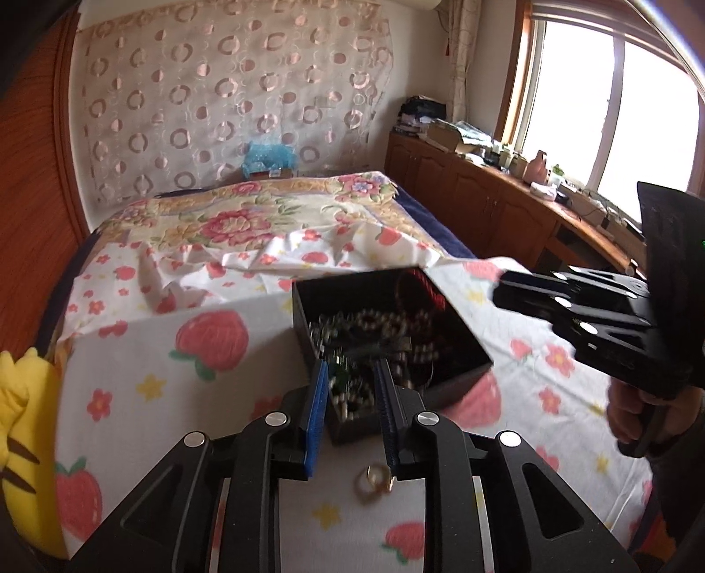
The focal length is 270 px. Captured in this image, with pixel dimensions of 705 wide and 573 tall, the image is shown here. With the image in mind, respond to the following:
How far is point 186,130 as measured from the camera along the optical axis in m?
1.284

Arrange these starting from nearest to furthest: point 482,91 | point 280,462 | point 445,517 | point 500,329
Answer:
point 445,517
point 280,462
point 500,329
point 482,91

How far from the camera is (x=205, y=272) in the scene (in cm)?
66.8

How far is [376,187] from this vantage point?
1.270 m

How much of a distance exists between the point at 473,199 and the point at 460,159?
0.269 metres

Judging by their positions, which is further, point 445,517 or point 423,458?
point 423,458

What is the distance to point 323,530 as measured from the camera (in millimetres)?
133

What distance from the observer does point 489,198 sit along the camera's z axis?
1.304m

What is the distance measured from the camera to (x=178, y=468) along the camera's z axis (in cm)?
5.1

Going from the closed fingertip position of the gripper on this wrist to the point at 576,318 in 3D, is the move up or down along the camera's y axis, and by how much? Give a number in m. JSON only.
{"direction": "up", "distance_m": 0.025}

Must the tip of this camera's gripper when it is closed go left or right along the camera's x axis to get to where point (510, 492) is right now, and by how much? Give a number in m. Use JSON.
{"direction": "right", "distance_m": 0.038}

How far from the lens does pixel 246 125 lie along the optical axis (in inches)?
58.35

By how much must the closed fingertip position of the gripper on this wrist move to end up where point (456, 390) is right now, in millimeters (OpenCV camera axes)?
(79, 34, 57)

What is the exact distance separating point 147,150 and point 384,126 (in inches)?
70.65

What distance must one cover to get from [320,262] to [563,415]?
0.711 meters

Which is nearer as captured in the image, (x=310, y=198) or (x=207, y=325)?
(x=207, y=325)

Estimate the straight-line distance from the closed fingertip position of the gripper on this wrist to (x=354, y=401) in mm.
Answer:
86

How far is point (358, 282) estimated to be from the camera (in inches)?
9.80

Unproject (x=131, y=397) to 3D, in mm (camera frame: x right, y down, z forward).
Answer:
(-198, 88, 171)

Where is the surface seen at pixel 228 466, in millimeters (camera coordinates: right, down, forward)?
(-35, 48, 61)

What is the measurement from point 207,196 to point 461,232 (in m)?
1.439

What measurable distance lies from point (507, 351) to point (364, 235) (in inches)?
25.57

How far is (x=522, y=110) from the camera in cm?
129.3

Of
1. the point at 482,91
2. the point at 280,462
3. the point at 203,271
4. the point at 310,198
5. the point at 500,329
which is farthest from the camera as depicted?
the point at 482,91

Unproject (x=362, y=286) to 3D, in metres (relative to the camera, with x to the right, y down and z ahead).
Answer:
(0.010, -0.013, 0.254)

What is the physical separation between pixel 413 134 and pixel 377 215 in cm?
120.1

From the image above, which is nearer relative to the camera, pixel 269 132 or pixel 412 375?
pixel 412 375
